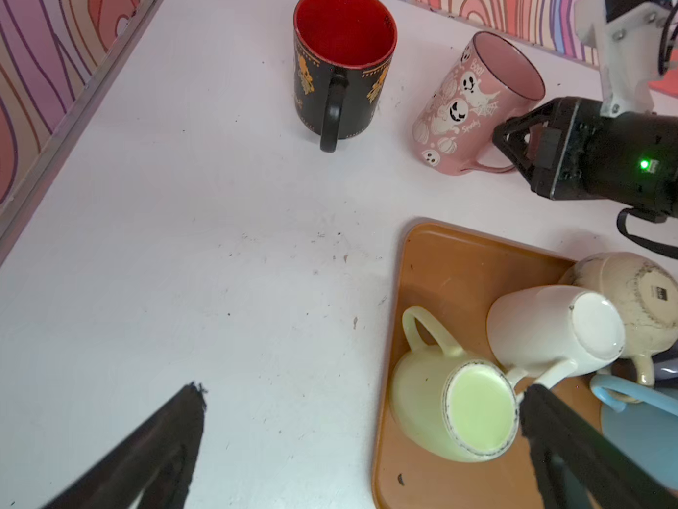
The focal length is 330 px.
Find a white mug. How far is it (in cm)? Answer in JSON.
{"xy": [553, 327], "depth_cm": 28.0}
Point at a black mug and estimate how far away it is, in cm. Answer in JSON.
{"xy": [345, 26], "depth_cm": 37.1}
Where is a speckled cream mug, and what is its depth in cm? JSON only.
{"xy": [639, 286], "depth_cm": 31.0}
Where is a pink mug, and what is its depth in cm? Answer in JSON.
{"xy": [492, 88], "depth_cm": 29.6}
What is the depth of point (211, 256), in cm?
33.1
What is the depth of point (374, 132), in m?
0.422
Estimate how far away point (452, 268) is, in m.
0.374
